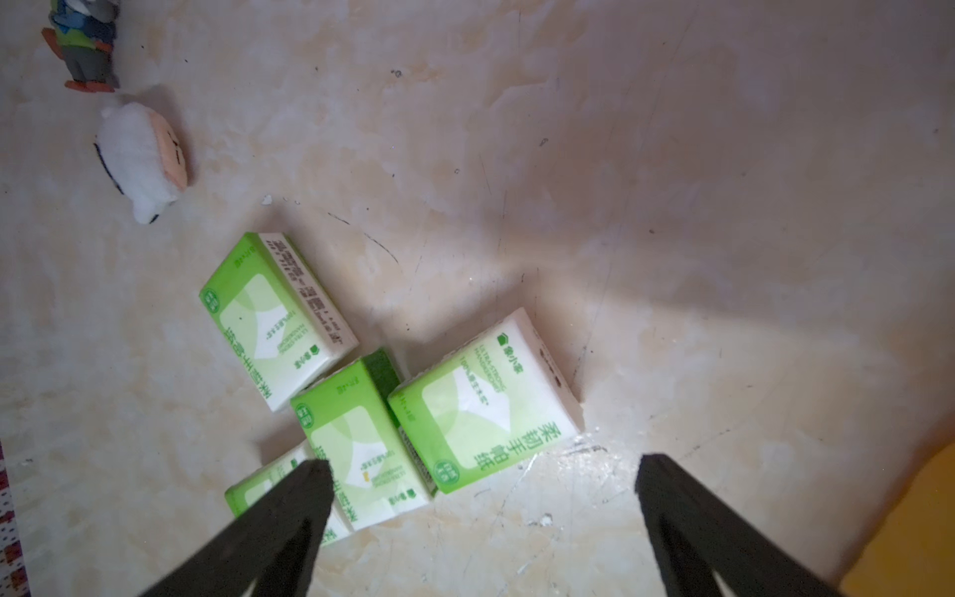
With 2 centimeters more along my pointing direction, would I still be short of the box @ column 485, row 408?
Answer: Yes.
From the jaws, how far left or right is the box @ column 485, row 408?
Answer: 0.3 centimeters to the right.
